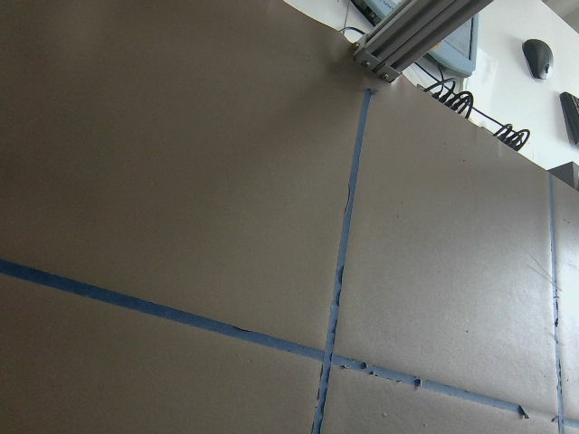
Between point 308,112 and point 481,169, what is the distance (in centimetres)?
30.7

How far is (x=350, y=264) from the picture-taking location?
0.468 m

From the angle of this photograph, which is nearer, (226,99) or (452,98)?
(226,99)

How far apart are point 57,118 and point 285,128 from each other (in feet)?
0.738

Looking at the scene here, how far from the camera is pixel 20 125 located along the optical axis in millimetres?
339

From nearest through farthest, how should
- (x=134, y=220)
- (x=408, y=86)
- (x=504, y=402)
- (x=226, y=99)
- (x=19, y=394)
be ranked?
(x=19, y=394), (x=134, y=220), (x=226, y=99), (x=504, y=402), (x=408, y=86)

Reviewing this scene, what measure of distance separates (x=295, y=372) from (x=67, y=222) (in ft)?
0.793

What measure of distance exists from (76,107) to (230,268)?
0.196 metres

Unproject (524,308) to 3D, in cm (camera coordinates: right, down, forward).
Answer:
(33.5, 12.8, 60.1)

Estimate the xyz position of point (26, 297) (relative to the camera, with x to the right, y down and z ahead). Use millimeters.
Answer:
(-195, 58, 311)

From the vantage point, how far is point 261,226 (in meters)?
0.425

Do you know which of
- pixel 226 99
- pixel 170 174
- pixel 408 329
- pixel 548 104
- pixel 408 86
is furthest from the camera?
pixel 548 104

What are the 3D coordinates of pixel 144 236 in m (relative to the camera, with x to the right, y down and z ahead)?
(-0.126, 0.015, 0.365)

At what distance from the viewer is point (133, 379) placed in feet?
1.091

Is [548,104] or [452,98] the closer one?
[452,98]

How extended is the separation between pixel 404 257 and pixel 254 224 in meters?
0.201

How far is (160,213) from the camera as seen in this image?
14.86 inches

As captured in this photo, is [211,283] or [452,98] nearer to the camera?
[211,283]

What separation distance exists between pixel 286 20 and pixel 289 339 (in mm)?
376

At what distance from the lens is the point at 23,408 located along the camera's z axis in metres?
0.293

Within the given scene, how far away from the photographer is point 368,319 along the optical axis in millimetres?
460

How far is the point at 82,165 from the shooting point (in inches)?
13.98

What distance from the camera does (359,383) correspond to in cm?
43.4
